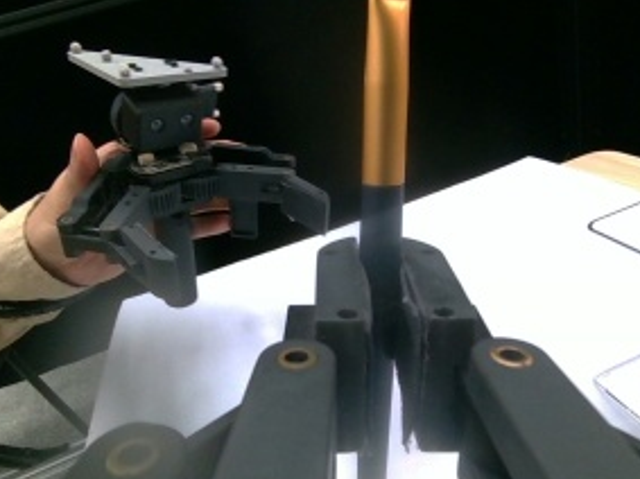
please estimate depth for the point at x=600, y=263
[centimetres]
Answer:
It's roughly 36.5 centimetres from the lens.
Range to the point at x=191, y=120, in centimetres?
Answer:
About 29.4 centimetres.
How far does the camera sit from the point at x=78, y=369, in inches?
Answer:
61.6 inches or so.
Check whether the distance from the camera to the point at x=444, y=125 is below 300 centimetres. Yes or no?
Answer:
yes
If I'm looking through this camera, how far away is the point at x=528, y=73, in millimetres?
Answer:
Depth: 1404 millimetres.
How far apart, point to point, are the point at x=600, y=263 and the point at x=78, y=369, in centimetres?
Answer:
roughly 159.8 centimetres
